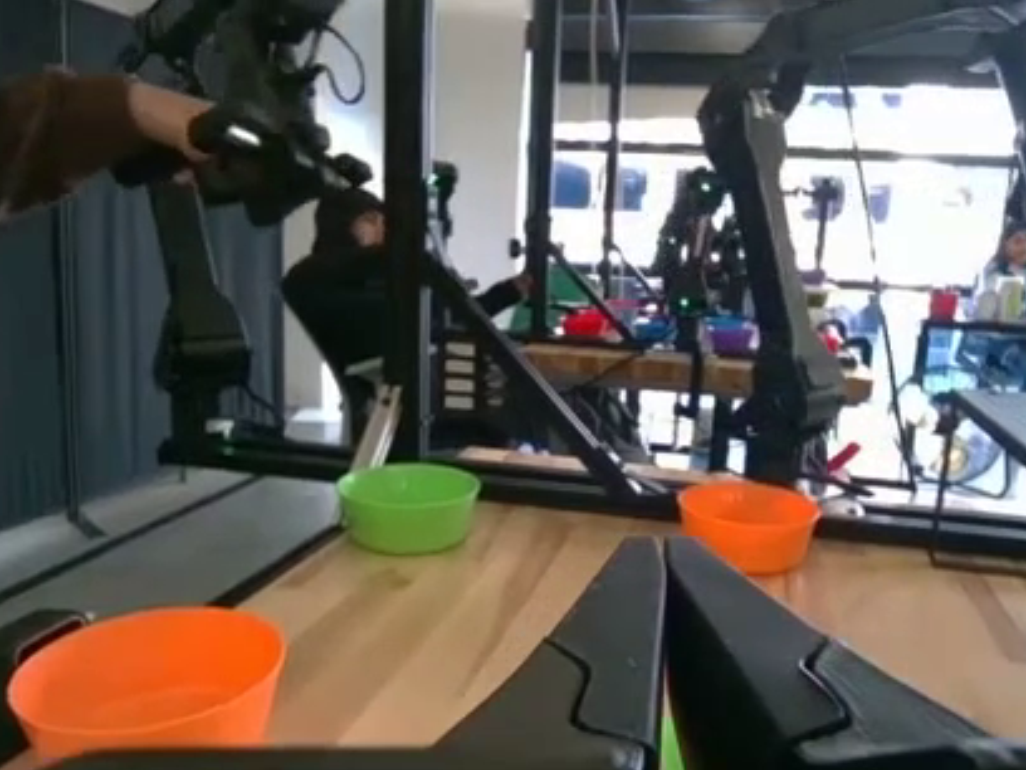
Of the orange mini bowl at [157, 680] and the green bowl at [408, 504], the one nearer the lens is the orange mini bowl.
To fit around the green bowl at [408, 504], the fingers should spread 4 in.
